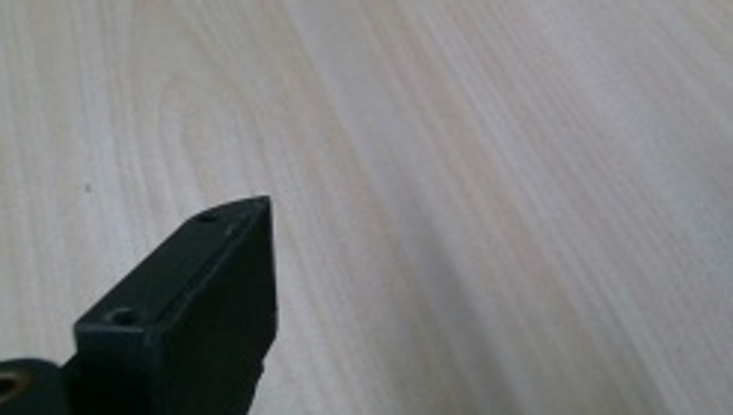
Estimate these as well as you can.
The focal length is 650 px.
| distance camera to pixel column 431, row 197 | 15.6 centimeters. |
| distance camera to pixel column 556, row 63 | 16.2 centimeters. |
| distance camera to pixel column 378, row 161 | 16.2 centimeters. |
| distance camera to pixel column 532, row 401 | 13.3 centimeters. |
| distance camera to pixel column 577, row 336 | 13.6 centimeters. |
| distance camera to pixel column 422, row 389 | 13.9 centimeters. |
| pixel column 704, row 42 depth | 15.4 centimeters. |
| pixel column 704, row 42 ↔ pixel column 378, row 161 distance | 8.9 centimeters. |
